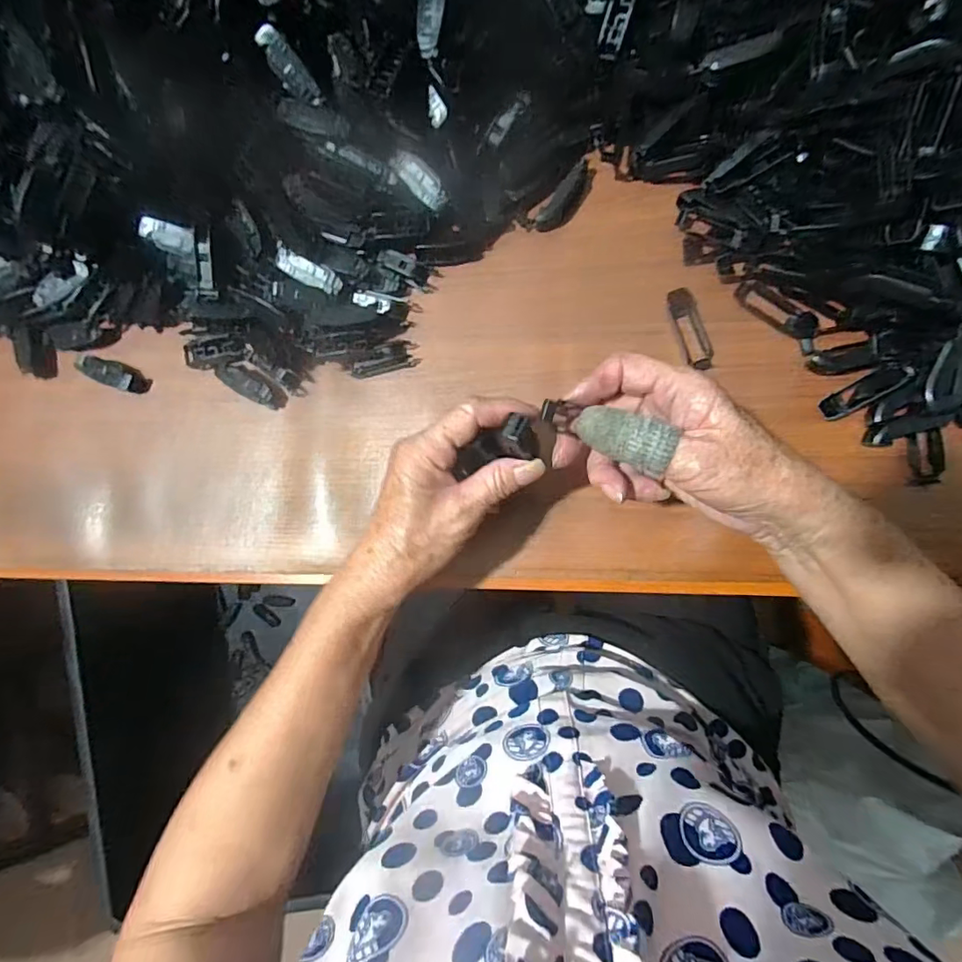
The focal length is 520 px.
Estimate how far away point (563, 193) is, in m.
0.366
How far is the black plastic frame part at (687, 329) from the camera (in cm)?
35.6
